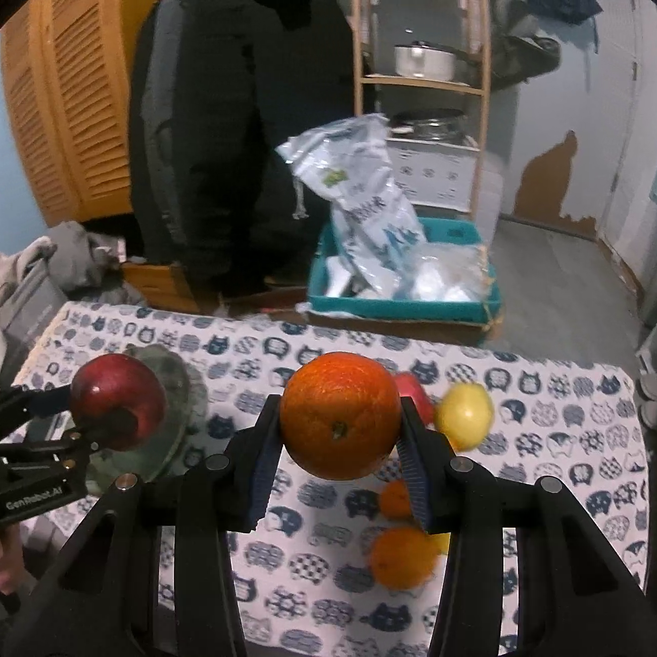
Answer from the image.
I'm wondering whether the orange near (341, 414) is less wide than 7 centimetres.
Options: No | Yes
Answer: Yes
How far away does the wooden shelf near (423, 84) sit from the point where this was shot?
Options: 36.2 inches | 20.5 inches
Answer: 20.5 inches
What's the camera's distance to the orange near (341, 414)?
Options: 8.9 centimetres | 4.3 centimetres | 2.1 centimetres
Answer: 8.9 centimetres
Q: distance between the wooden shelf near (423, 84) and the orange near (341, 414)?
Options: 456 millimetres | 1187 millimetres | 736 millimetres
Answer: 736 millimetres
